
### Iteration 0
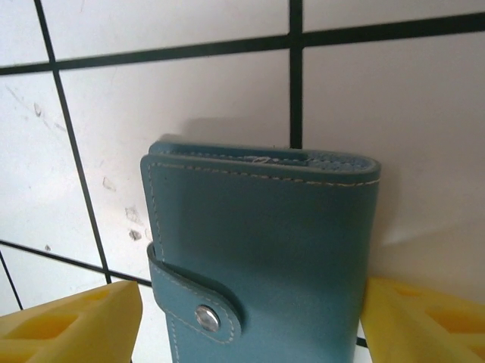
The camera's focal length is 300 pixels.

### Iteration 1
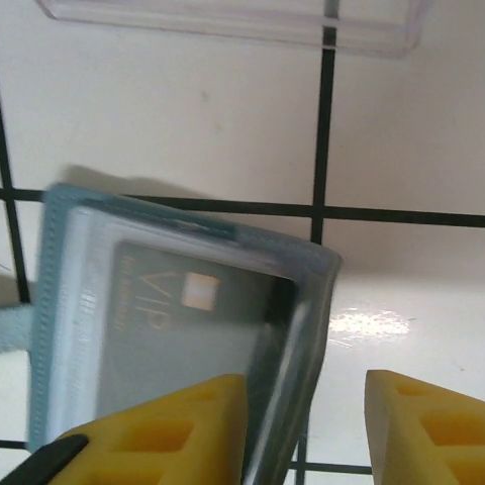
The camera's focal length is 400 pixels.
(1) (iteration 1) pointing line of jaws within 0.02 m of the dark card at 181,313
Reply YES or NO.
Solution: NO.

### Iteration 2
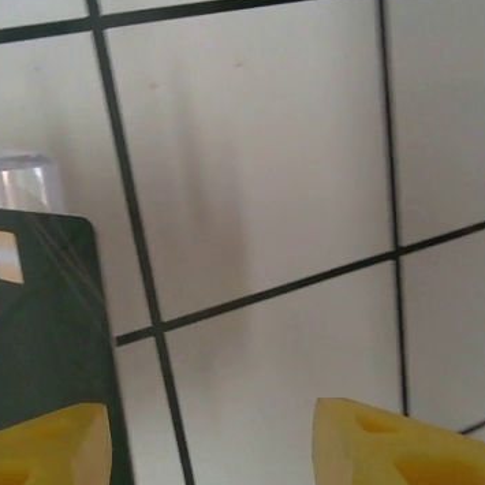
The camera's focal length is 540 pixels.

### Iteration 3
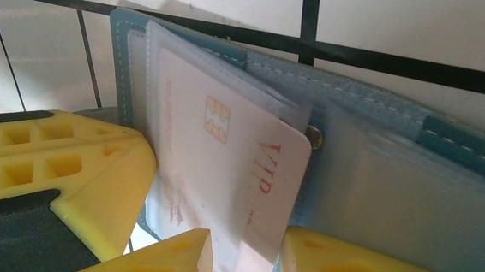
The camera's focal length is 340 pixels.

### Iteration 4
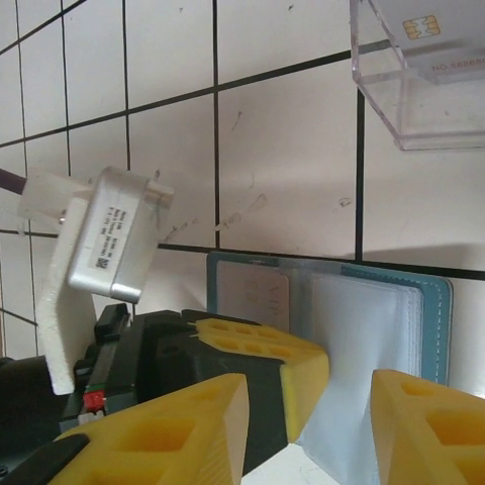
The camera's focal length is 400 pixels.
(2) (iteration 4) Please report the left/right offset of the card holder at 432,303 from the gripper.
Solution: Something like 0.05 m right.

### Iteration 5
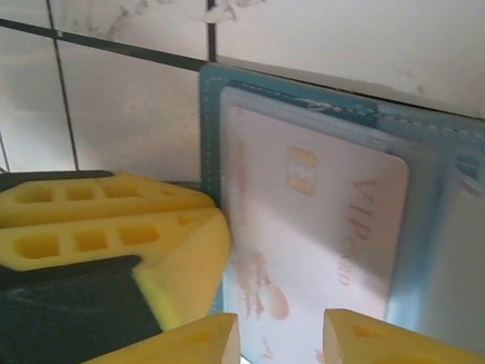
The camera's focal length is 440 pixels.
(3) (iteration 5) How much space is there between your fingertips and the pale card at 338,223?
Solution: Close to 0.03 m.
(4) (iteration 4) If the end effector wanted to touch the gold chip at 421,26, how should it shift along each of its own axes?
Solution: Estimate: 0.04 m right, 0.08 m up and 0.09 m forward.
